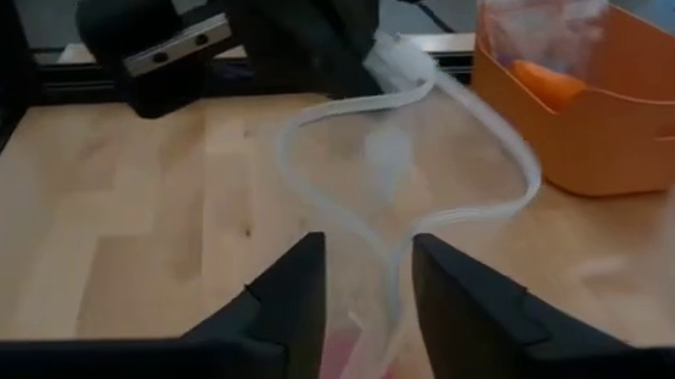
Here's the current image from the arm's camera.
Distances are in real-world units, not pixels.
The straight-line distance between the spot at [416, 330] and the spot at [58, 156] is 39 centimetres.
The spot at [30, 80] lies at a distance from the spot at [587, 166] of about 61 centimetres.
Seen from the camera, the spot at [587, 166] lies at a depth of 44 centimetres.
